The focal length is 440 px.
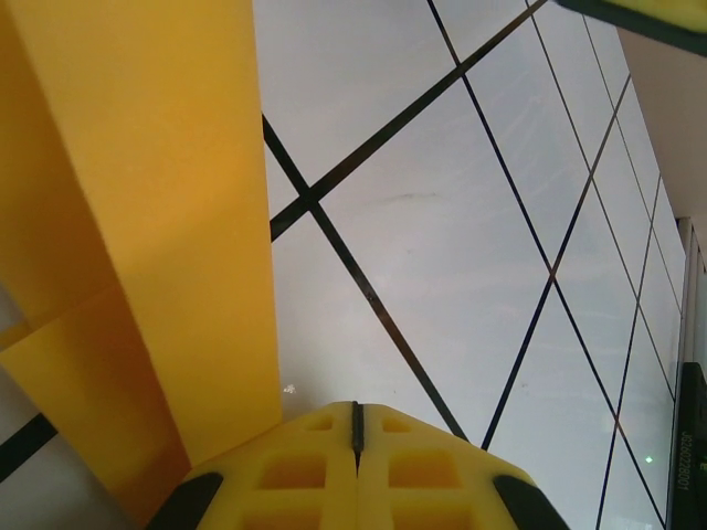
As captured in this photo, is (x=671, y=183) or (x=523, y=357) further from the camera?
(x=671, y=183)

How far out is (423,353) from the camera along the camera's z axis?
5.04 inches

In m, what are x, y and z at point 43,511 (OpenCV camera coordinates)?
(-0.045, 0.036, 0.063)

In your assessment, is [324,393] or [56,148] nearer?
[56,148]

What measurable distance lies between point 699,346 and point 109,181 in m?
0.51

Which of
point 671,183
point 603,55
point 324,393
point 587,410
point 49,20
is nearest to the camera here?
point 49,20

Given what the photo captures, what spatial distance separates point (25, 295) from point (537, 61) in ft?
0.80

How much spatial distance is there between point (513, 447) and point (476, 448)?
100 mm

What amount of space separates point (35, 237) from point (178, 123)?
0.03 meters

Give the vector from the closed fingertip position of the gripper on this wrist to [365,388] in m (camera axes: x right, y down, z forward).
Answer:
(0.002, -0.004, 0.016)

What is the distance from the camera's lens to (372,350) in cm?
11.4

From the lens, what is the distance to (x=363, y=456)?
0.224 ft

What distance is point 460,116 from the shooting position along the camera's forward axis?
16.2 centimetres

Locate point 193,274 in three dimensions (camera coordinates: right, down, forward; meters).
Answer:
(-0.024, 0.001, 0.068)

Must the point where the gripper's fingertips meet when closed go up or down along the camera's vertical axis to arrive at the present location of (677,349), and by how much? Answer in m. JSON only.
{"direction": "down", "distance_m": 0.035}

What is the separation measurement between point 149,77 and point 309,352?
0.06 metres

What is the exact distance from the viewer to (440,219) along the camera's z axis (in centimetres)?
14.4

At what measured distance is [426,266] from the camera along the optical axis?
0.442 ft

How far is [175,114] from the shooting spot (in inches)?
2.50

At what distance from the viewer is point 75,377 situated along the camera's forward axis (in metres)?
0.07

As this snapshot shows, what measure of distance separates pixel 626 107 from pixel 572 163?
170 millimetres

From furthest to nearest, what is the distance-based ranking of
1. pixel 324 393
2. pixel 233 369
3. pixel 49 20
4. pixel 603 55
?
pixel 603 55, pixel 324 393, pixel 233 369, pixel 49 20

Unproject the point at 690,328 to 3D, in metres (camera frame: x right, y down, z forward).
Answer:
(0.317, 0.057, 0.403)

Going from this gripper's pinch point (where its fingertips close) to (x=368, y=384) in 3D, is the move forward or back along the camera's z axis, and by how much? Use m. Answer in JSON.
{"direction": "forward", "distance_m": 0.017}

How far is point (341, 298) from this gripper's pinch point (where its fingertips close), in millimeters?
31

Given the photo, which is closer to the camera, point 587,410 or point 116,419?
point 116,419

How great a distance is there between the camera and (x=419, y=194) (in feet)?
0.45
